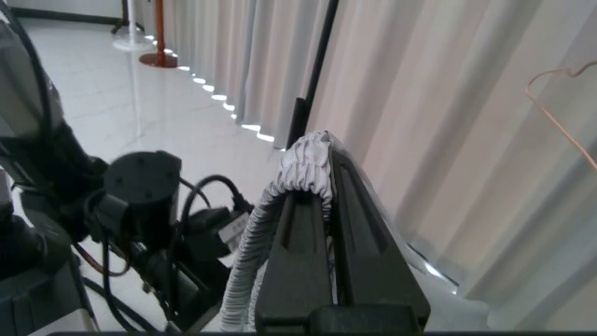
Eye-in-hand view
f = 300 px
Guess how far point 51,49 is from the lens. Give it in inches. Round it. 113 inches
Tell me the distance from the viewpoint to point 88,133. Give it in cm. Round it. 185 centimetres
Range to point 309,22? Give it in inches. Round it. 66 inches
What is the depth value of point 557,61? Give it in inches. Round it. 37 inches
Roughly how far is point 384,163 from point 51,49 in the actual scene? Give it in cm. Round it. 328 centimetres
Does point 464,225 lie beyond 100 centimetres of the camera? yep
